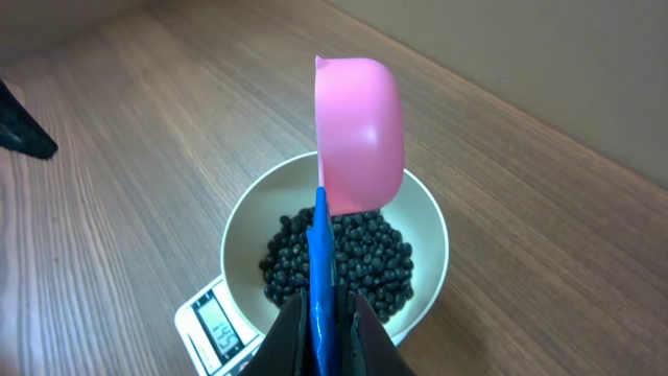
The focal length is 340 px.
closest to lens, the spot at (x=477, y=233) or the spot at (x=552, y=302): spot at (x=552, y=302)
the spot at (x=603, y=325) range from camera (mm): 288
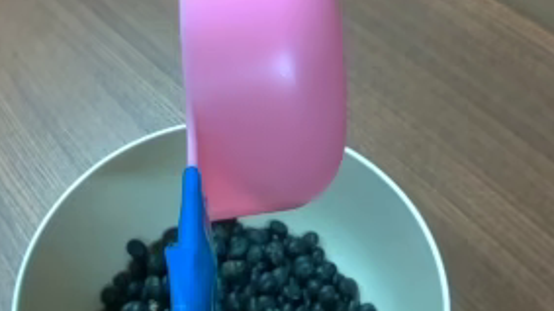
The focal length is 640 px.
closest to lens, the spot at (x=388, y=87) or the spot at (x=26, y=304): spot at (x=26, y=304)
the spot at (x=247, y=90) range from camera (mm): 114
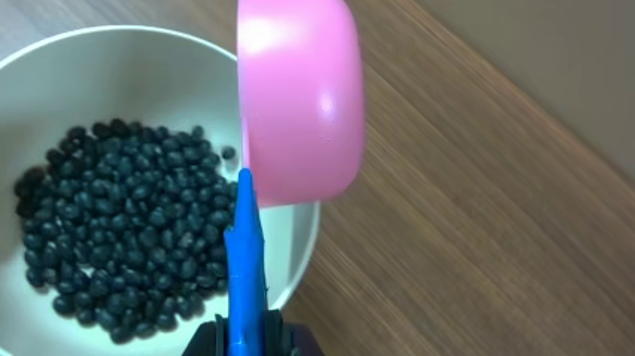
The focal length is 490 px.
closest to lens, the spot at (x=324, y=322) or the spot at (x=32, y=66): spot at (x=32, y=66)
the spot at (x=239, y=149) range from camera (mm): 275
